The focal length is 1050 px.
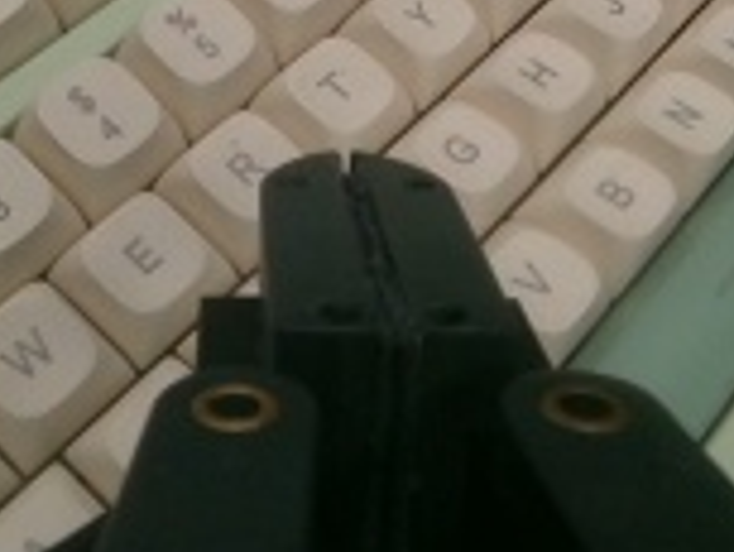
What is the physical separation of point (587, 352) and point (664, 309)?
0.46 inches

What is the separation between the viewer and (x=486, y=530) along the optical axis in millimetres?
75

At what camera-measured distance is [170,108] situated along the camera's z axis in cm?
14.2

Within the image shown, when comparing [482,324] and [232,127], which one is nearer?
[482,324]

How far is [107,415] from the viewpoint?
0.405 feet

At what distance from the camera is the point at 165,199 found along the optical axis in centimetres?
13.7

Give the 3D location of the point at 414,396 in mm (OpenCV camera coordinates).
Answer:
(3, 8, 74)

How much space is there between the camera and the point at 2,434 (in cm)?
11.9

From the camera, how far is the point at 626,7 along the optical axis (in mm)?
163

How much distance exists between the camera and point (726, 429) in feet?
0.459

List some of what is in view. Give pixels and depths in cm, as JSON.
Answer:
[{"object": "keyboard", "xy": [11, 84], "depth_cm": 14.1}]

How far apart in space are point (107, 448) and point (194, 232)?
0.030 metres

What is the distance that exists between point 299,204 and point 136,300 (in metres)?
0.046

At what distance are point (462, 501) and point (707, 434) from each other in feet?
0.241

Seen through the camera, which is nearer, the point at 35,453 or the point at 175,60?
the point at 35,453

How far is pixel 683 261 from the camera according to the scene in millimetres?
146

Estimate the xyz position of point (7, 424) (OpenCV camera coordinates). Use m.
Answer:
(-0.042, 0.017, 0.118)

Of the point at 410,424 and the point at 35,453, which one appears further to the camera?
the point at 35,453
